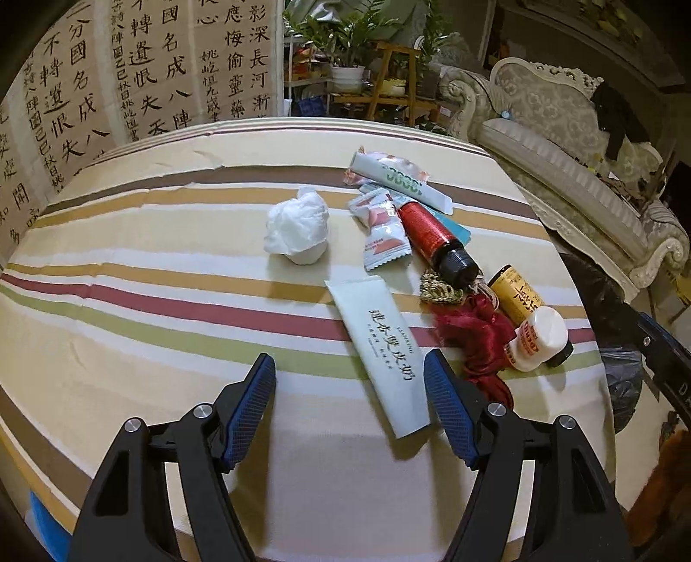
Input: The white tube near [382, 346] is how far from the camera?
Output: ~4.9 inches
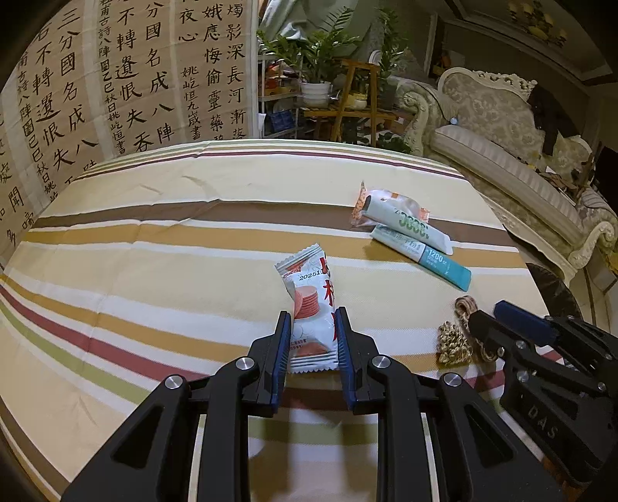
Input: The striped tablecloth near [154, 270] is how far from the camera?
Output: ~6.1 inches
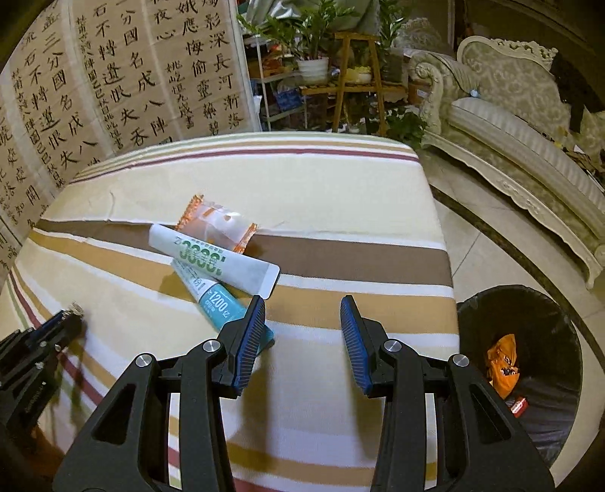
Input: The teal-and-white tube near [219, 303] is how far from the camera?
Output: ~5.1 inches
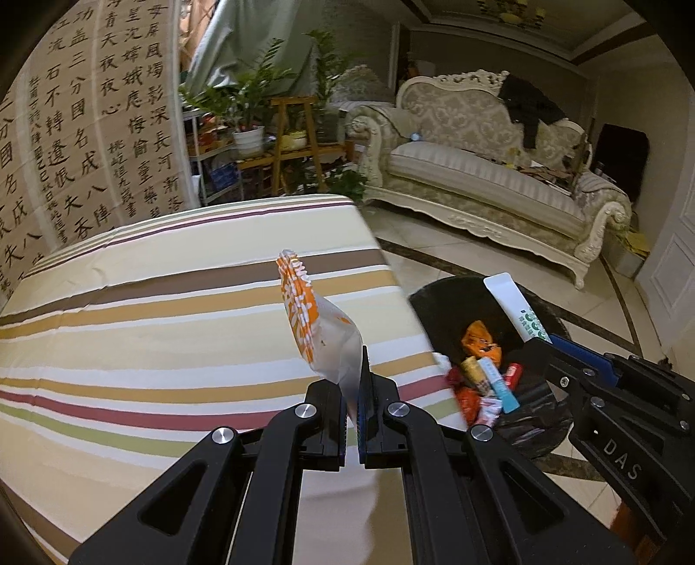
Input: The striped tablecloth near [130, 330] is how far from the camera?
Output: ~7.3 inches
